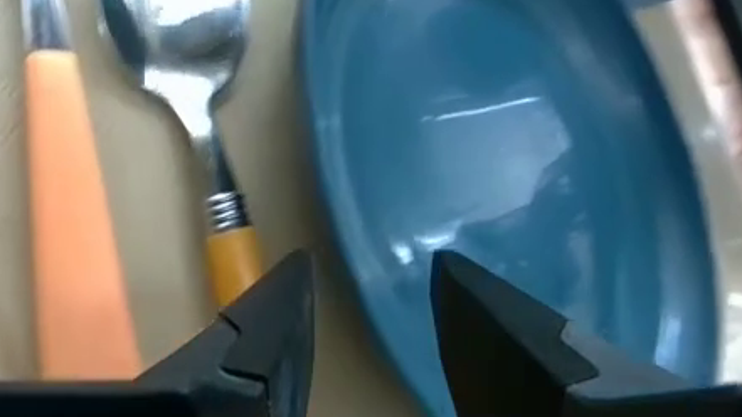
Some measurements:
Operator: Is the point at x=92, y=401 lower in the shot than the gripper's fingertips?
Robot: Yes.
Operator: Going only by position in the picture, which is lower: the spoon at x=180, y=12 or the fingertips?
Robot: The fingertips.
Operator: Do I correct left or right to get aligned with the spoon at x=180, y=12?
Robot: Left.
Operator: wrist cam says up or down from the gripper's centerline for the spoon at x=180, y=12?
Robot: Up.
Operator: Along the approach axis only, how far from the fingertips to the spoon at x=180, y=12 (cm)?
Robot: Roughly 5.8 cm.
